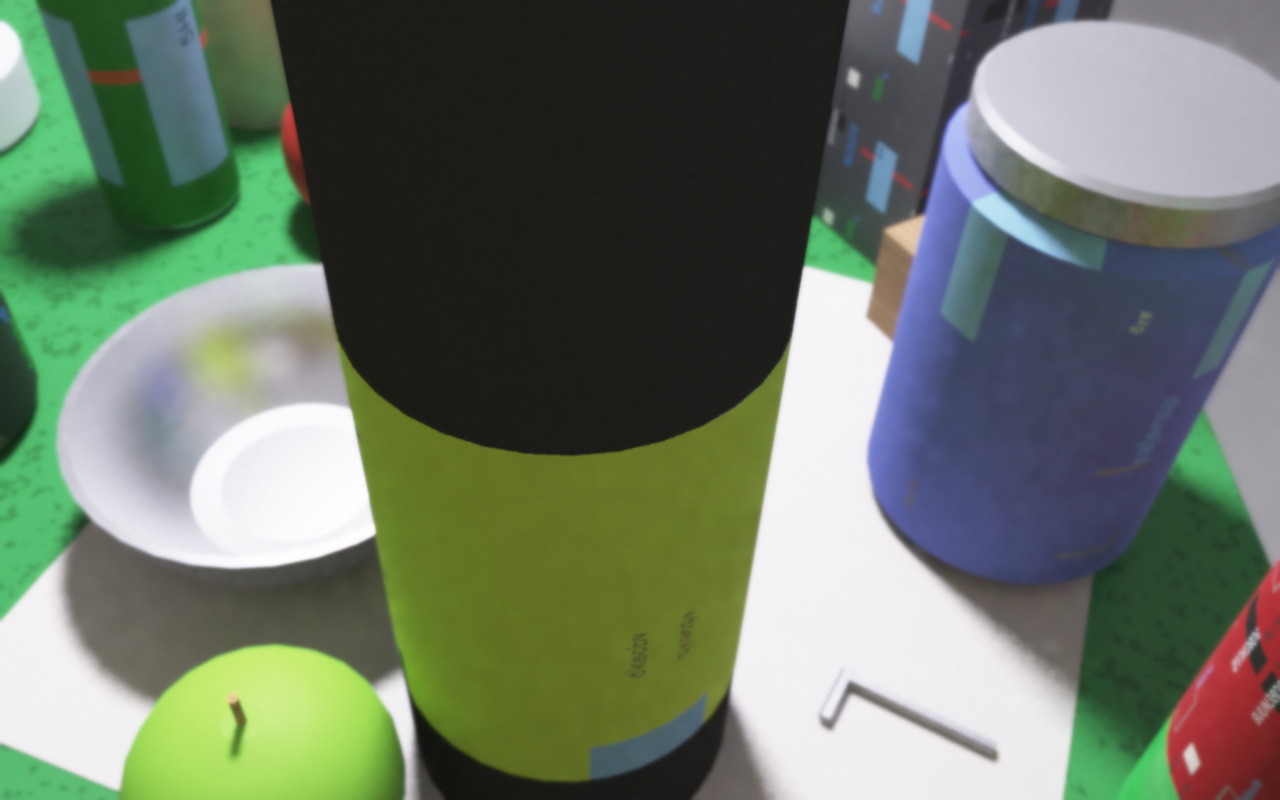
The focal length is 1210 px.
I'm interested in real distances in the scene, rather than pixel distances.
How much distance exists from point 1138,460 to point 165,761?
257mm

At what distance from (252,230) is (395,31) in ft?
1.17

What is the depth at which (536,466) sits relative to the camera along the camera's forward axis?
203mm

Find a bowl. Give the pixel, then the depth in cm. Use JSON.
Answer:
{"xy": [223, 434], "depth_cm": 40.1}

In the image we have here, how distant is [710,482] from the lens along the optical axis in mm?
221

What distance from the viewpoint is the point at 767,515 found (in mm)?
392

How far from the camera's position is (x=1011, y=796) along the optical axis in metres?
0.33

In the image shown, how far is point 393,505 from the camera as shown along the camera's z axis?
0.761 feet

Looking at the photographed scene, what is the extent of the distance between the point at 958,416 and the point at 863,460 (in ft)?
0.25

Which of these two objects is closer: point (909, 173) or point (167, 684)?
point (167, 684)

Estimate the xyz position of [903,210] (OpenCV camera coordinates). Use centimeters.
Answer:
(9.9, -7.1, 45.4)

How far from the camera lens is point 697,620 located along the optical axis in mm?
254

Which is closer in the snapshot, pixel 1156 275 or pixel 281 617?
pixel 1156 275

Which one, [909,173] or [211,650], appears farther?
[909,173]

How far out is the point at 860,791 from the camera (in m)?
0.33

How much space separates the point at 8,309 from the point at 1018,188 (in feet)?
1.03

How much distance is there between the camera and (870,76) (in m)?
0.44

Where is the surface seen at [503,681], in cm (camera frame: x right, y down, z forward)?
(-2.9, 5.9, 25.5)
